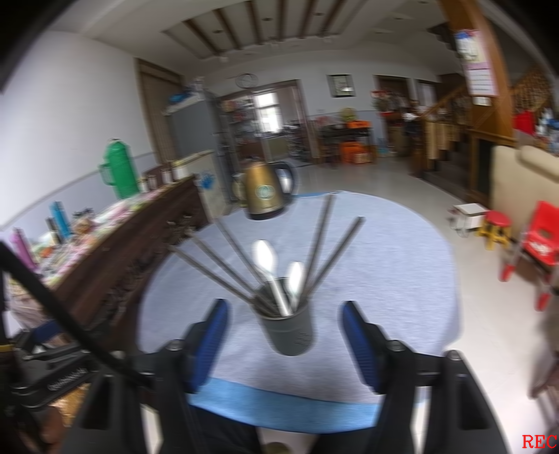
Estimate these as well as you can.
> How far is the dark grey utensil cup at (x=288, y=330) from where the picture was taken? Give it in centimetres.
About 26.5 cm
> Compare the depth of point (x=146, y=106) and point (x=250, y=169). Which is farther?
Point (x=146, y=106)
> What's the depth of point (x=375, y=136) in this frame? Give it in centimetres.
About 416.9 cm
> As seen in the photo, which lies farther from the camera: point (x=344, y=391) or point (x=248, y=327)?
Point (x=248, y=327)
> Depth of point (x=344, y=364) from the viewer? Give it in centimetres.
About 26.6 cm
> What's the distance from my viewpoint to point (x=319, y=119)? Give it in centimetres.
About 403.8 cm
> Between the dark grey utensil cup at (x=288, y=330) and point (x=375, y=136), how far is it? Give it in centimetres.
About 518.9 cm
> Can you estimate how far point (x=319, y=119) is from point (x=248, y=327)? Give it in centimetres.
About 476.6 cm
